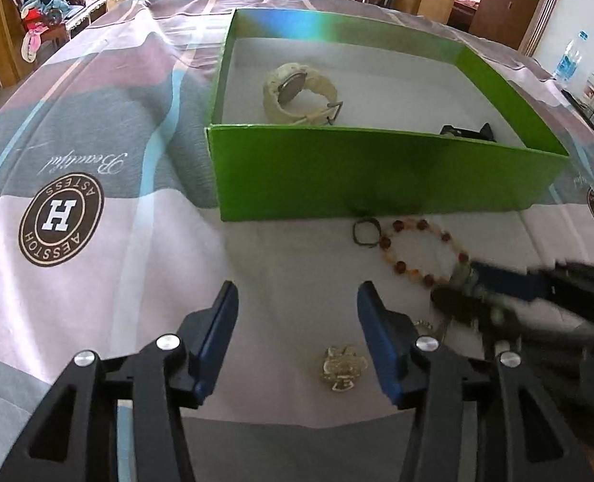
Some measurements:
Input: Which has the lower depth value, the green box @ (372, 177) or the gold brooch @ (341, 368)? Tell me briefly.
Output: Looks like the gold brooch.
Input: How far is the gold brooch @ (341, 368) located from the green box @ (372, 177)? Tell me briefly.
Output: Close to 10.1 centimetres.
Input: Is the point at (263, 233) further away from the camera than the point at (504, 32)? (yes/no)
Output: No.
